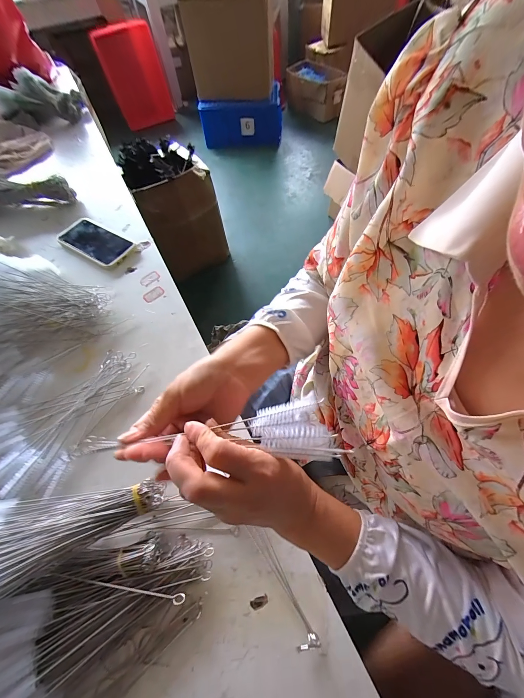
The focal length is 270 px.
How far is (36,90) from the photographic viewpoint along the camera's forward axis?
33.02 inches

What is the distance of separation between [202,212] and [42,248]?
32.06 inches

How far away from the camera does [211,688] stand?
22.6 centimetres

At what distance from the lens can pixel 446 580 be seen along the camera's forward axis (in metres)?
0.207

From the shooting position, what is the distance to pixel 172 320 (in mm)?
463

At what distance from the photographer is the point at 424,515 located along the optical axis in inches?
7.94

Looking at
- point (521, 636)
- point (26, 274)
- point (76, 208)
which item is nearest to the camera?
point (521, 636)

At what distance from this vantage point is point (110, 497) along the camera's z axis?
28.5cm

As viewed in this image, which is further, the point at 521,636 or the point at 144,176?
the point at 144,176

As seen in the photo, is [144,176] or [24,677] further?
[144,176]

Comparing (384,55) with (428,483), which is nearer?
(428,483)

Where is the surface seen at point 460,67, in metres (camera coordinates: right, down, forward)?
(0.110, -0.154, 0.153)

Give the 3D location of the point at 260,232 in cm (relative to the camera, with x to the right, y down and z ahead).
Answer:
(0.1, -73.6, 176.9)

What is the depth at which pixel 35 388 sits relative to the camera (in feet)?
1.290

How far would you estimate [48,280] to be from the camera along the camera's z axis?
18.89 inches

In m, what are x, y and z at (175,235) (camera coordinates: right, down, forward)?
(-0.391, -0.510, 1.273)

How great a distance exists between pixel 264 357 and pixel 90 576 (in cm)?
27.7

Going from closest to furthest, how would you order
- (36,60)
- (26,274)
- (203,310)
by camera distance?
(26,274) → (36,60) → (203,310)

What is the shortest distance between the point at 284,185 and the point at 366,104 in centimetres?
77.3

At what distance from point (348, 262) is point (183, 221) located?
1.203 metres

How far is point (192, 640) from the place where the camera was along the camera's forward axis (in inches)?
9.58

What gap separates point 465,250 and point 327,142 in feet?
8.182

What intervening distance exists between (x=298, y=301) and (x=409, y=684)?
0.660 m
